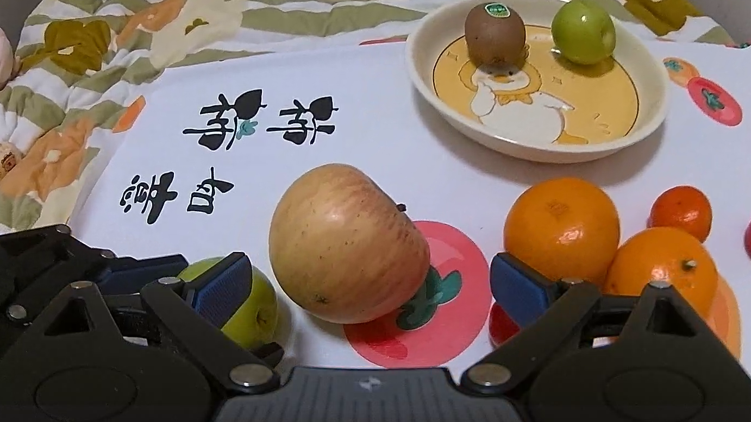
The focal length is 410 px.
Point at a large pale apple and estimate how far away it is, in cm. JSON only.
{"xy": [349, 243], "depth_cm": 14.9}
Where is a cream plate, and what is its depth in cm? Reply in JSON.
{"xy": [651, 121], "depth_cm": 20.4}
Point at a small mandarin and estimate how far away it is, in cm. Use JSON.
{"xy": [681, 212], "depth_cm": 16.6}
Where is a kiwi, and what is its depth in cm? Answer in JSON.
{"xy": [494, 32], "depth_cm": 27.7}
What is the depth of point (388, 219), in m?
0.157
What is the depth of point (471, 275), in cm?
19.8
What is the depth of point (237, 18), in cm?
78.2
